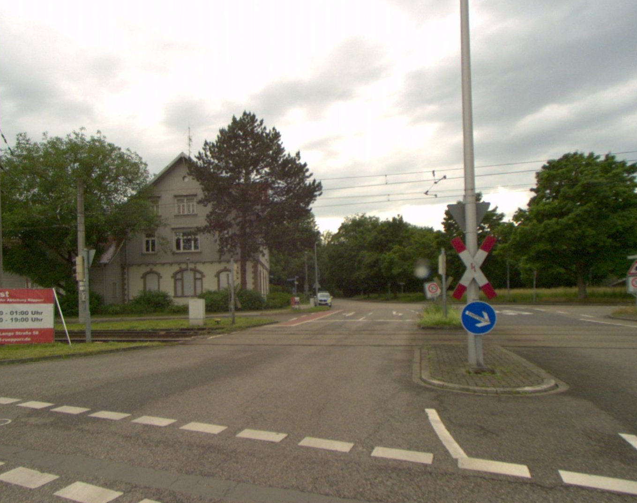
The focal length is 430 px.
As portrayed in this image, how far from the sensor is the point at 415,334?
17.3 meters

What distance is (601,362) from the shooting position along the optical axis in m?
10.3

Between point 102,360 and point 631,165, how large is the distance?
45343mm

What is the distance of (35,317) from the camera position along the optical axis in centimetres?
1228

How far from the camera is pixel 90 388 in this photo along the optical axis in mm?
6931

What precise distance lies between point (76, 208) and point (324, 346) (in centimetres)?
2291

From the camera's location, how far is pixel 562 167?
42.8 meters

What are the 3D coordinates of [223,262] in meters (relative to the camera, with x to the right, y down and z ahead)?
(-9.31, 1.03, 39.86)

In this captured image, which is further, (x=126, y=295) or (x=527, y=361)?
(x=126, y=295)

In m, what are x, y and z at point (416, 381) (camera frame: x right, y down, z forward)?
(1.76, 2.43, 8.02)

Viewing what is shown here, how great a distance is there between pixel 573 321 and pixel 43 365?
22.9 meters

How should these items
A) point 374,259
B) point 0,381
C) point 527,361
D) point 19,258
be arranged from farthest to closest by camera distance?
point 374,259 > point 19,258 > point 527,361 > point 0,381

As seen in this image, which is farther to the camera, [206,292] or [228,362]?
[206,292]

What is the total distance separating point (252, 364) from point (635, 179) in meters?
45.8

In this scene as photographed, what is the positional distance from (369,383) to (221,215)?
3016 cm

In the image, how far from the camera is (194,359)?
10661 millimetres

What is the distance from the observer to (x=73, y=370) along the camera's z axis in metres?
9.01

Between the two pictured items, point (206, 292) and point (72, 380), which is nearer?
point (72, 380)

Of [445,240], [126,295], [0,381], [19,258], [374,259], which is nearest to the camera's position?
[0,381]

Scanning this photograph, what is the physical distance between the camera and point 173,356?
1134cm

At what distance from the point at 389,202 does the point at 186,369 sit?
11078 mm

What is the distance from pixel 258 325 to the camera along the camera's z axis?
21368 mm

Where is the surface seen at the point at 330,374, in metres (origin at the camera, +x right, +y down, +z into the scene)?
(0.19, 2.50, 8.54)
